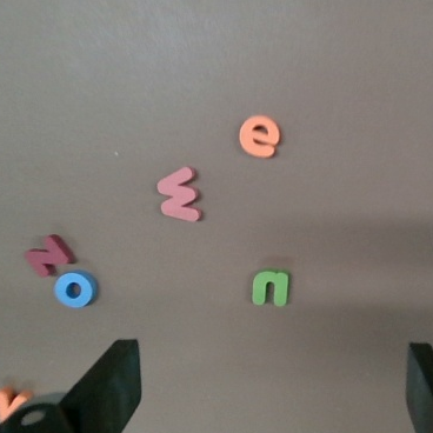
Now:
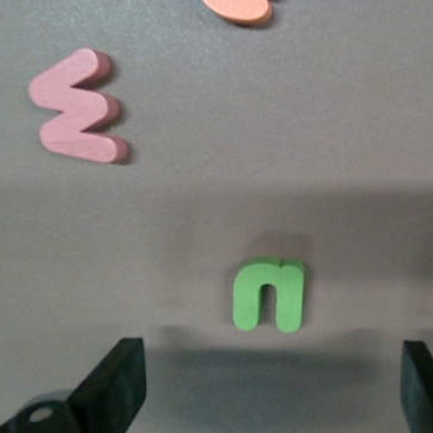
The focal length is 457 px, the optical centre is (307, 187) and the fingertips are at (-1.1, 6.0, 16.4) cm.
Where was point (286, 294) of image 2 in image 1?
[279, 287]
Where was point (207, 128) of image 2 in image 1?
[242, 204]
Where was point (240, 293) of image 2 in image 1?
[256, 286]
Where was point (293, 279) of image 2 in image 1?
[283, 279]
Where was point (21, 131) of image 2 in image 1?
[151, 205]
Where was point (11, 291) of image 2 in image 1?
[136, 283]
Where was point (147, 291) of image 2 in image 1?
[208, 284]
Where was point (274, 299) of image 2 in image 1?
[273, 289]
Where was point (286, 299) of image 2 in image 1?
[279, 289]
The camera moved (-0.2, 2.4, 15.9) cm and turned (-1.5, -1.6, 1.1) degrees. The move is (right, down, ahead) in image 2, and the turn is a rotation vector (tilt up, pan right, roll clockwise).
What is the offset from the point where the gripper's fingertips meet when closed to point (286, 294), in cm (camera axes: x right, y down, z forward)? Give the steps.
In image 1: (279, 287)
Lens distortion: small
With the camera's turn undone = (279, 287) rotated by (1.5, 1.6, -1.1) degrees = (294, 275)
Shift in y = 275 − 294 = -19 px
Pixels from centre = 275 − 187 = 88 px
Depth = (focal length × move down − pixels from centre × move ahead) / shift = (457 × 2.4 − 88 × 15.9) / (-19) = (1096.8 − 1399.2) / (-19) = -302.4 / (-19) = 15.9 cm
Right of the camera = (x − centre x) × depth / focal length = (286 − 307) × 15.9 / 457 = -0.7 cm
Down from the camera = (y − centre y) × depth / focal length = (294 − 187) × 15.9 / 457 = 3.7 cm
Offset = (right, down, depth) − fingertips = (-0.7, 3.7, 15.9) − (-1.1, 6.0, 16.4) = (0.4, -2.3, -0.5) cm
Between the fingers? no
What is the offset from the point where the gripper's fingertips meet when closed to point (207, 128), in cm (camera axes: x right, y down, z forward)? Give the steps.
In image 1: (242, 204)
Lens distortion: small
With the camera's turn undone = (242, 204) rotated by (1.5, 1.6, -1.1) degrees = (255, 193)
Shift in y = 193 − 128 = 65 px
Pixels from centre = 193 − 187 = 6 px
Depth = (focal length × move down − pixels from centre × move ahead) / shift = (457 × 2.4 − 6 × 15.9) / 65 = (1096.8 − 95.4) / 65 = 1001.4 / 65 = 15.4 cm
Right of the camera = (x − centre x) × depth / focal length = (207 − 307) × 15.4 / 457 = -3.4 cm
Down from the camera = (y − centre y) × depth / focal length = (128 − 187) × 15.4 / 457 = -2.0 cm
Offset = (right, down, depth) − fingertips = (-3.4, -2.0, 15.4) − (-1.1, 6.0, 16.4) = (-2.3, -8.0, -1.0) cm
Between the fingers? no
